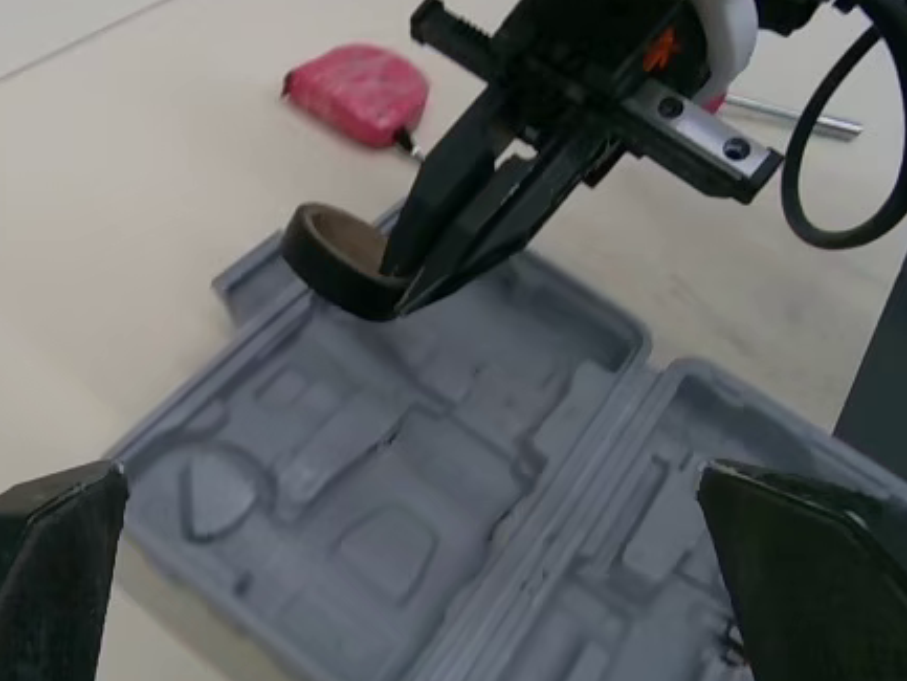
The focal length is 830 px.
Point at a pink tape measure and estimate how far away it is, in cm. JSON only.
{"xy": [359, 84], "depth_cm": 40.3}
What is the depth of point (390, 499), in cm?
27.7
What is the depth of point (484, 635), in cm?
24.5
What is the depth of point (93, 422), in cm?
28.0
